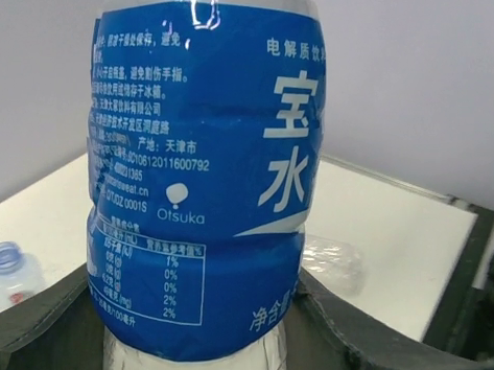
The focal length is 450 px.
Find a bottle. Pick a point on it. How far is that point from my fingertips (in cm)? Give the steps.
Where the fingertips would meet: at (197, 264), depth ≈ 14.9 cm
Bottle: at (201, 197), depth ≈ 9.1 cm
Forward = object depth - fingertip depth = 9.1 - 14.9 = -5.8 cm
Right of the fingertips ≈ 0.3 cm
Down from the fingertips ≈ -2.0 cm
Straight-line distance = √(forward² + right² + down²) = √((-5.8)² + 0.3² + (-2.0)²) = 6.1 cm
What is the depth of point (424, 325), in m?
0.604
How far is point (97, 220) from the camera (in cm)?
10.6
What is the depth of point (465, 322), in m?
0.598
